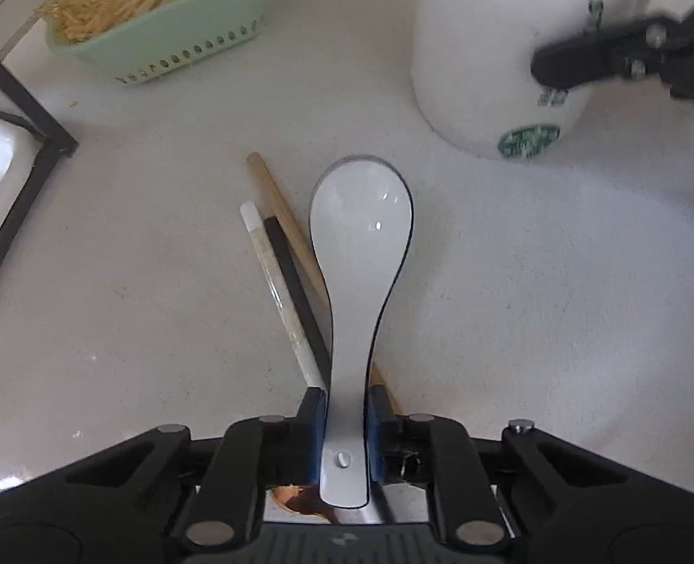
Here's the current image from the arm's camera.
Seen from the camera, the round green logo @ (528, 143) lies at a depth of 194 mm.
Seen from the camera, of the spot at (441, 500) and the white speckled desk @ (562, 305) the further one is the white speckled desk @ (562, 305).
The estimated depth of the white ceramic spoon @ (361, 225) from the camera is 178 mm.
